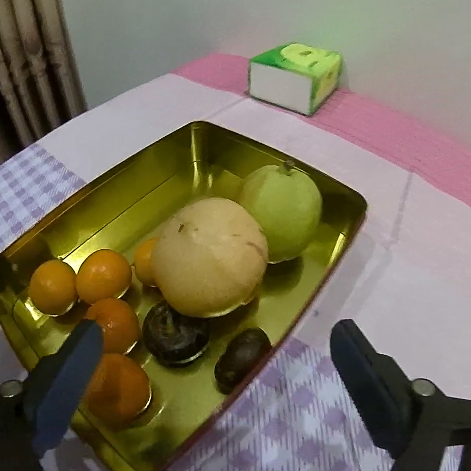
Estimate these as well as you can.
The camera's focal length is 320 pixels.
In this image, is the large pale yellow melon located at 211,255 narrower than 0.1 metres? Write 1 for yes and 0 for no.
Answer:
1
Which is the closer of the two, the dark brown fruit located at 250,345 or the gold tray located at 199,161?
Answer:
the dark brown fruit
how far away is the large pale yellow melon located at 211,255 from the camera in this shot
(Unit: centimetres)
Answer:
approximately 15.0 centimetres
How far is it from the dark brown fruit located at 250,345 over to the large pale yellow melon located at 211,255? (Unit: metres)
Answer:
approximately 0.054 metres
